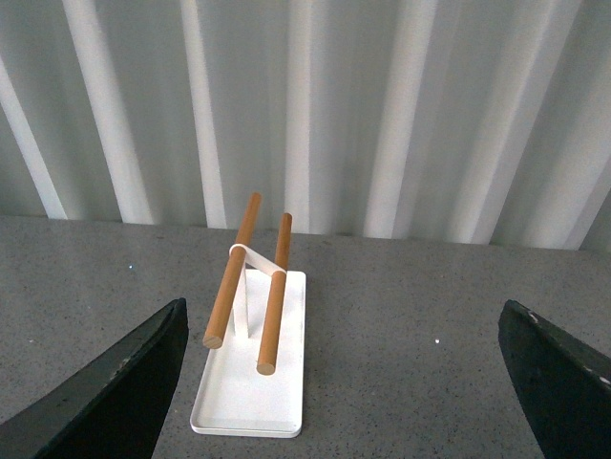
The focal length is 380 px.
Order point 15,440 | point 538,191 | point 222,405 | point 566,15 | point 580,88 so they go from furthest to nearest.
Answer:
point 538,191, point 580,88, point 566,15, point 222,405, point 15,440

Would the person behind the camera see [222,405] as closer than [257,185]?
Yes

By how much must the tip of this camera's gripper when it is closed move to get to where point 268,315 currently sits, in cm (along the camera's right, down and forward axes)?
(-4.1, 4.9, 23.2)

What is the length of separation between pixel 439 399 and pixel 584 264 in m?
0.430

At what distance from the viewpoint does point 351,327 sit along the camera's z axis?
1.596 feet

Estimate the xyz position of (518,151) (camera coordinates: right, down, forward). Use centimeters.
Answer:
(32.8, -12.8, 58.0)

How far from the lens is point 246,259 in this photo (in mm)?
382

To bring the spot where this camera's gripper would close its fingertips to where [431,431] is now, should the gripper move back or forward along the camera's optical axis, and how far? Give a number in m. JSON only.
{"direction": "forward", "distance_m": 0.267}

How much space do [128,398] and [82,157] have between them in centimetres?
70.1

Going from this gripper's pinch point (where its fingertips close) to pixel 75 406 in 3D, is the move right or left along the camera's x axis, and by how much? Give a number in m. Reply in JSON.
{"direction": "left", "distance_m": 0.047}

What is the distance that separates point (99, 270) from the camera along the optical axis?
566 millimetres

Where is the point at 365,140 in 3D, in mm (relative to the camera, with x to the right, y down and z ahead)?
(97, -153, 614)

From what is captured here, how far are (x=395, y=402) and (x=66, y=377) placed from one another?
1.148 ft

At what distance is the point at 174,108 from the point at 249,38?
0.166 m

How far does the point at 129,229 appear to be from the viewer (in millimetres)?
676

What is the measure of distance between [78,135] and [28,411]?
68.9cm

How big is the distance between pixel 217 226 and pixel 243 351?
0.301m

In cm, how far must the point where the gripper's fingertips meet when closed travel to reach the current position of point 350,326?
40.1

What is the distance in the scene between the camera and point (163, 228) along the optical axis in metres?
0.685

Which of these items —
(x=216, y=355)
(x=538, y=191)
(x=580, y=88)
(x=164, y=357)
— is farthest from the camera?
(x=538, y=191)

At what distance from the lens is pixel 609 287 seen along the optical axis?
58.7 centimetres

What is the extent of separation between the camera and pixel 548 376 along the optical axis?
81mm

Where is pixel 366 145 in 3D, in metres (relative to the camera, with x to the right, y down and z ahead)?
(0.099, -0.144, 0.618)

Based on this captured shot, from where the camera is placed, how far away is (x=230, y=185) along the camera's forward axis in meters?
0.636

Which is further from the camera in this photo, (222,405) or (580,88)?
(580,88)

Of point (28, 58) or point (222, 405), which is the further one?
point (28, 58)

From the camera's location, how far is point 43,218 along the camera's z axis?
2.287 ft
